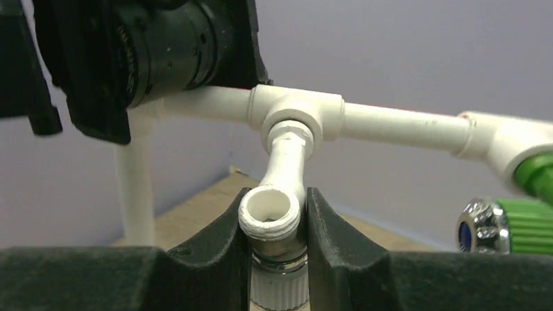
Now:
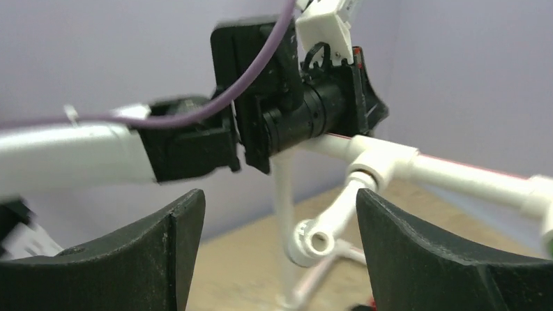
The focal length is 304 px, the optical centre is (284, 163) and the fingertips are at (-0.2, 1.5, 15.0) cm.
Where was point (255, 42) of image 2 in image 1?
out of view
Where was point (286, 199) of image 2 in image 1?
[146, 201]
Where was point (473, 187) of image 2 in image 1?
[415, 130]
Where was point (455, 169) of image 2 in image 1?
[391, 113]
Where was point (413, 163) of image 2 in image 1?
[344, 110]
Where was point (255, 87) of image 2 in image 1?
out of view
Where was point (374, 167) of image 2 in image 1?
[308, 113]
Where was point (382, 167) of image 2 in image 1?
[314, 113]
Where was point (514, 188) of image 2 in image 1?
[455, 122]
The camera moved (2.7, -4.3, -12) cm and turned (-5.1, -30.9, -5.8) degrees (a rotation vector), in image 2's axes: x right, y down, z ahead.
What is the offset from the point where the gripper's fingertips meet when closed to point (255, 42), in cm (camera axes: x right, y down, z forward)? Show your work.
In image 1: out of view, so can't triangulate
Depth by eye ~ 22.7 cm
Right of the camera = (x - centre x) * depth / focal length = (255 - 284) * 22.7 / 304 = -2.2 cm
Down from the camera = (y - centre y) * depth / focal length = (42 - 163) * 22.7 / 304 = -9.0 cm
Offset = (right, down, depth) - fingertips = (-2.2, -9.0, 22.7) - (-0.2, 1.5, 15.0) = (-2.0, -10.5, 7.7) cm
Is that point where the fingertips would close? no
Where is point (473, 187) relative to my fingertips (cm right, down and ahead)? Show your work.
In image 1: (415, 130)
Lens distortion: small
With the camera's turn undone = (415, 130) rotated by (5.1, 30.9, 5.8) degrees = (719, 107)
Shift in x = 719 - 473 = 246 px
Pixels from centre = 719 - 284 = 435 px
Depth = (focal length * move right - pixels from centre * move ahead) / shift = (304 * 2.7 - 435 * (-12)) / 246 = (820.8 - (-5220)) / 246 = 6040.8 / 246 = 24.6 cm
Right of the camera ~ 15.5 cm
Down from the camera ~ 2.0 cm
Offset = (right, down, depth) - fingertips = (15.5, 2.0, 24.6) - (-0.2, 1.5, 15.0) = (15.7, 0.5, 9.6) cm
Is that point where the fingertips would close? no
